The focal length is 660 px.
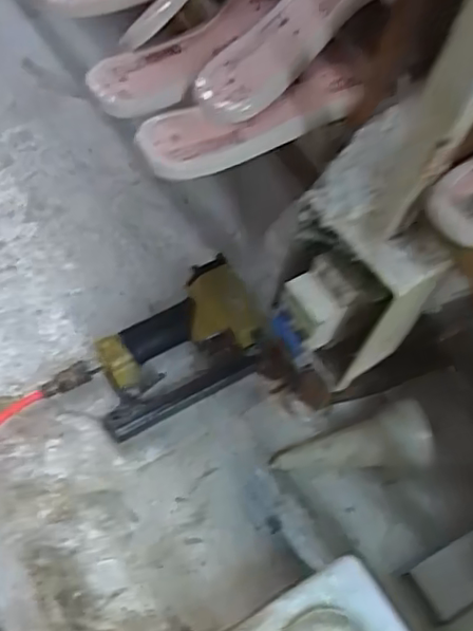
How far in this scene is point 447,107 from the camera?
335 millimetres

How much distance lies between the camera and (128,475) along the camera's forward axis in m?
0.62

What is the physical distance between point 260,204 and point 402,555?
15.66 inches

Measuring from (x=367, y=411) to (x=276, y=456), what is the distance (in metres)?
0.10

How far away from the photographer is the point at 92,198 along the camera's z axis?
0.79 metres

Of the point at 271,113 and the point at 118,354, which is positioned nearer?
the point at 271,113

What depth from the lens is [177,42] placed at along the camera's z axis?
0.47m

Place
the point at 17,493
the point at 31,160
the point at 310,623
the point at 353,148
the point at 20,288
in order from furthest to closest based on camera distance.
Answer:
1. the point at 31,160
2. the point at 20,288
3. the point at 17,493
4. the point at 310,623
5. the point at 353,148

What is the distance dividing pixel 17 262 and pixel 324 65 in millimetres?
423

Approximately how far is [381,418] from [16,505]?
1.157 feet

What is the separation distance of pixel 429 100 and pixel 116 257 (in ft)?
1.55

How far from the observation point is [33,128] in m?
0.82

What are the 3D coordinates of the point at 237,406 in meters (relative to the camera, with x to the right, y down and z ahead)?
(0.000, 0.092, 0.661)

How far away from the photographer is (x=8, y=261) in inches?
28.64

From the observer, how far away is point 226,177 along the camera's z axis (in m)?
0.76

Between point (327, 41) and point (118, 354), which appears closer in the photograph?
point (327, 41)

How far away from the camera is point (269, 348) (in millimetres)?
678

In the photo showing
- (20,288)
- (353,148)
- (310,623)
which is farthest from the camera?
(20,288)

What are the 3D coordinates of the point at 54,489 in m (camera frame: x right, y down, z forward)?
(-0.172, 0.165, 0.603)

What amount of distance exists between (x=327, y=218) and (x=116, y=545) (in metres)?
0.36

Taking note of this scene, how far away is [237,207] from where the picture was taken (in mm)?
771

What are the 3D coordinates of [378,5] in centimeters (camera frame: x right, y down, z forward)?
(9.2, -20.2, 45.4)
